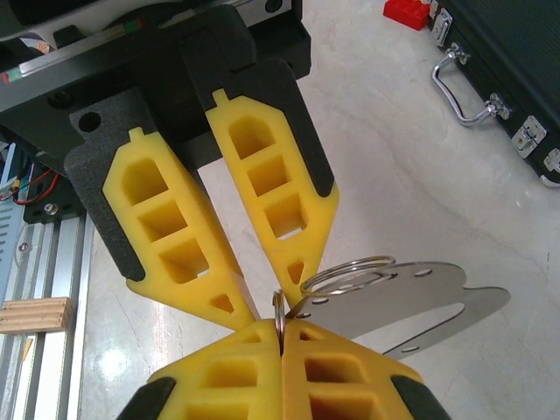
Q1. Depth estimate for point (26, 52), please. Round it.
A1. 10 centimetres

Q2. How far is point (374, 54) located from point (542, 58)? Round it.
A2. 19 centimetres

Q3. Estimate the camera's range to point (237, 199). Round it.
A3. 39 centimetres

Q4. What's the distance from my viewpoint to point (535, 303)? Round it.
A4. 30 centimetres

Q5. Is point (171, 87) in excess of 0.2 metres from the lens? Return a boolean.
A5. False

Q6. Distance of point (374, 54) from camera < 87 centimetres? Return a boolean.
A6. True

